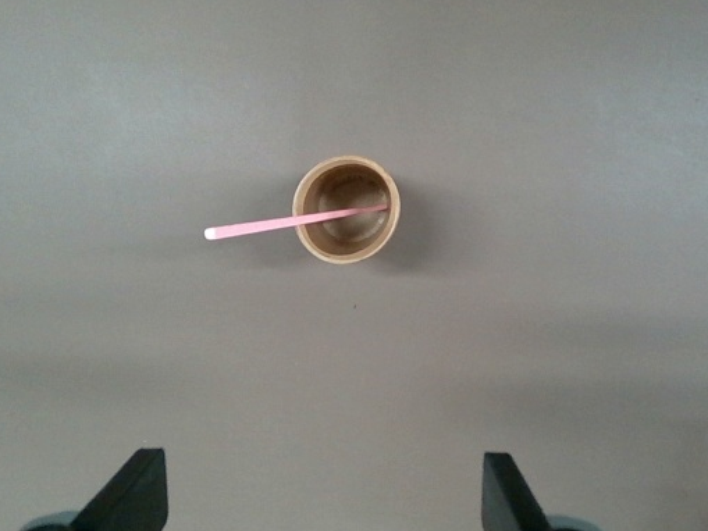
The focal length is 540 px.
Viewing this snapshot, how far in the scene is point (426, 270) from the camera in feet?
1.777

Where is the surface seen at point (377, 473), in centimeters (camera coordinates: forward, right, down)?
(57.2, 2.5, 22.2)

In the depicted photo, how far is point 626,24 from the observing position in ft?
1.648

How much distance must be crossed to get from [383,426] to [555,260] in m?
0.246

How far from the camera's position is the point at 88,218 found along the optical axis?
1.812ft

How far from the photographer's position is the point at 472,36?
51.1 centimetres

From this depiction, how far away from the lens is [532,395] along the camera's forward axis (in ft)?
1.812

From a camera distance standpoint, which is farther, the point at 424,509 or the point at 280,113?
the point at 424,509

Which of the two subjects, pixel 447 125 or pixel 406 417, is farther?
pixel 406 417

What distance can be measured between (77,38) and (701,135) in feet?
2.022

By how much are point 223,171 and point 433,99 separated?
21.9cm

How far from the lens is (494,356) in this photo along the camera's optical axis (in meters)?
0.549

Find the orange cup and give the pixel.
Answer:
(349,209)

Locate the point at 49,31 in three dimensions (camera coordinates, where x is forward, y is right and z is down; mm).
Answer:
(531, -299, -230)

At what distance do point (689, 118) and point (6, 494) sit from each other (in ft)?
2.678

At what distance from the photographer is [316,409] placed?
1.857 feet

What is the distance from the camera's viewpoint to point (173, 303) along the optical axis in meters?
0.559
